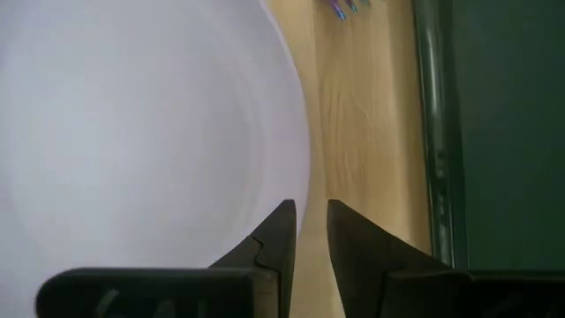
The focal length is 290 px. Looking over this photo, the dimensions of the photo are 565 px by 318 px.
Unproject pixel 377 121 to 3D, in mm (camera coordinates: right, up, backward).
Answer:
(49, 20, -151)

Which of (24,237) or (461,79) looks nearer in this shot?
(461,79)

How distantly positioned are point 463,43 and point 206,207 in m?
0.16

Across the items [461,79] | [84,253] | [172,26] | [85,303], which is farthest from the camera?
[84,253]

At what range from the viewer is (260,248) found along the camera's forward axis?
2.64 inches

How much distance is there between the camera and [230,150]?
16.3 centimetres

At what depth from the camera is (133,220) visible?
0.596ft

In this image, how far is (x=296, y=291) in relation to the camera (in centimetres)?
16.9

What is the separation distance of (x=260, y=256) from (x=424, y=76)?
123 mm

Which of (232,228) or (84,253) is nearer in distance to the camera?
(232,228)

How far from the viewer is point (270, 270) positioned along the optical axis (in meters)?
0.06

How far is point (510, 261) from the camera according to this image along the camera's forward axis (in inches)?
5.73

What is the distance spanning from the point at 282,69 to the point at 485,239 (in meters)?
0.14

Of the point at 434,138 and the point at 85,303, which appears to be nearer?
the point at 85,303

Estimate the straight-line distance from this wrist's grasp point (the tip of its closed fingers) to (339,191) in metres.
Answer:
0.05

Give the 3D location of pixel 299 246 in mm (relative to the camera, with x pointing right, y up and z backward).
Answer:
(9, -50, -165)

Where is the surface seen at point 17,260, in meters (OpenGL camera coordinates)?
(-0.176, -0.066, -0.187)

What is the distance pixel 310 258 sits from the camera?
166mm

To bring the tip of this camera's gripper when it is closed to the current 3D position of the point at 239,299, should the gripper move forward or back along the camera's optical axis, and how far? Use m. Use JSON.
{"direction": "back", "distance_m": 0.073}

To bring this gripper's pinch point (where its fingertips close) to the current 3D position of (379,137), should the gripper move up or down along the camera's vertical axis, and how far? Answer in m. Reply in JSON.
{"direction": "up", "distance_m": 0.031}

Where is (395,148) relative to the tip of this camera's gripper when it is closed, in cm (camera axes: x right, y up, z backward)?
(4.8, 2.5, -4.2)

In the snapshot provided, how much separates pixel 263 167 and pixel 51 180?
14.9 cm

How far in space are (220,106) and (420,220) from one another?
0.13m

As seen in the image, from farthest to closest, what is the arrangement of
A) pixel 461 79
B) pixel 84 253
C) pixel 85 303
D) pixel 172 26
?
pixel 84 253, pixel 172 26, pixel 461 79, pixel 85 303

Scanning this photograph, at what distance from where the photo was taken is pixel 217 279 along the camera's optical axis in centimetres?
3.5

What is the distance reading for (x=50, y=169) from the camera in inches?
7.48

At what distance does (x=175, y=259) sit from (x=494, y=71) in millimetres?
204
